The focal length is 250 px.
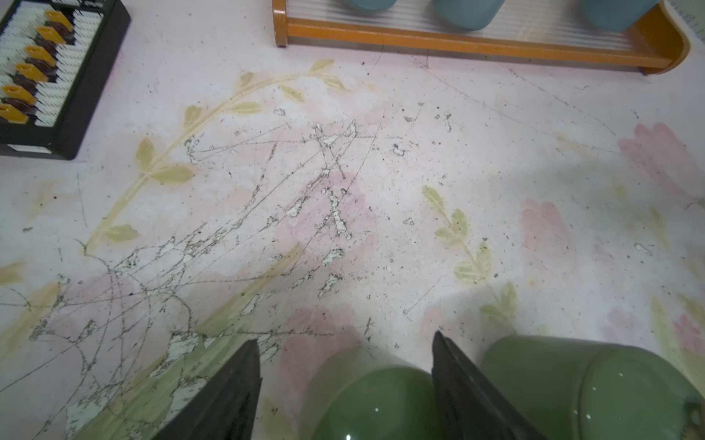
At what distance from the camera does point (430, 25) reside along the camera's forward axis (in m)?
0.288

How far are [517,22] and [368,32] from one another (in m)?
0.232

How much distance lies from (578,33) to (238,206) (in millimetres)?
480

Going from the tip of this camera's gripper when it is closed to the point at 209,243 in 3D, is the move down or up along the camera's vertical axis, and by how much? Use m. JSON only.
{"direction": "up", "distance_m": 0.031}

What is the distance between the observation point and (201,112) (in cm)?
20.8

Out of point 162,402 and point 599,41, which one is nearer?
point 162,402

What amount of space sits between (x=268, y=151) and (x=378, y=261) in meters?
0.122

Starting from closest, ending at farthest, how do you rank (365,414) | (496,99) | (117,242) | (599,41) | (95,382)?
(365,414) < (95,382) < (117,242) < (496,99) < (599,41)

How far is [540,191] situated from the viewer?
0.786 feet

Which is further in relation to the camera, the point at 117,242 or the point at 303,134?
the point at 303,134

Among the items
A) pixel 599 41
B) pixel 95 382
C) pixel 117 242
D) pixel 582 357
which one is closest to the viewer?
pixel 582 357

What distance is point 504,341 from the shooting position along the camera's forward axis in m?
0.175

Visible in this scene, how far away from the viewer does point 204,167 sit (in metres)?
0.193

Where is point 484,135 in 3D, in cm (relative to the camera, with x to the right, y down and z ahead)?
(13.9, -7.5, 25.1)

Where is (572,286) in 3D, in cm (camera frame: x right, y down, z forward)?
(19.2, 5.8, 21.1)

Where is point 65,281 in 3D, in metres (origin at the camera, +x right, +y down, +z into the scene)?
(-0.176, 0.040, 0.154)

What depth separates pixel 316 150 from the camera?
0.214 metres

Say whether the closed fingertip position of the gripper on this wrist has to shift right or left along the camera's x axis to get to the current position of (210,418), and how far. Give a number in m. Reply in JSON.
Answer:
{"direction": "left", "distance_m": 0.035}

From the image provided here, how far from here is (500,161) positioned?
9.58 inches

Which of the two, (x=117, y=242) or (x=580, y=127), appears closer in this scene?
(x=117, y=242)

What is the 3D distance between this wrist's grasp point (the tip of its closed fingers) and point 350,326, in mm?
81

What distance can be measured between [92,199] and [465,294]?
27.9 cm

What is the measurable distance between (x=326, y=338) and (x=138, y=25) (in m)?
0.305

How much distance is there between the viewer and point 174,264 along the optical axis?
0.550 feet

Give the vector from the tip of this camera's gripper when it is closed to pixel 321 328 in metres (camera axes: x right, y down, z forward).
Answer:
(-0.018, 0.023, 0.074)

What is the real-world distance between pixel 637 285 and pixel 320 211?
28.9cm

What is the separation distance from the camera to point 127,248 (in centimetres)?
16.6
